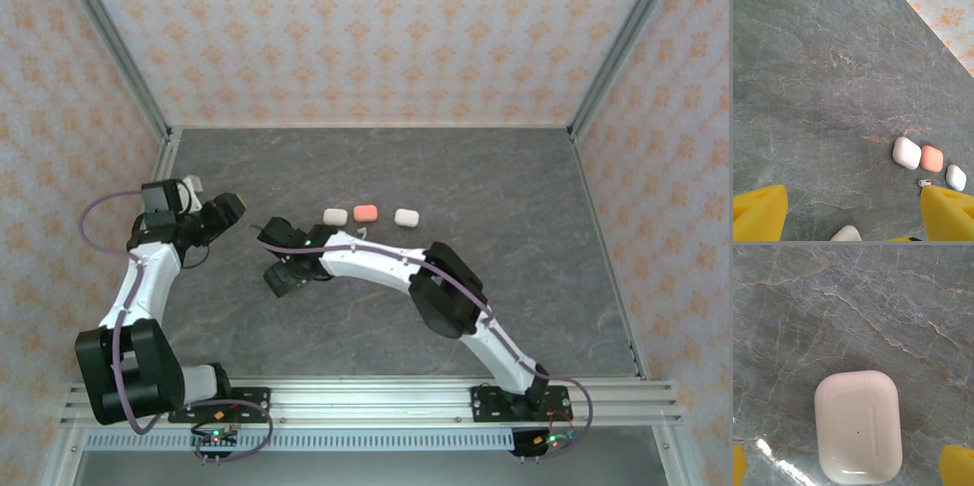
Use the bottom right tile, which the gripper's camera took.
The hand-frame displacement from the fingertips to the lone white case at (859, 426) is 0.3 inches to the right, 0.1 inches up and 0.6 inches forward.
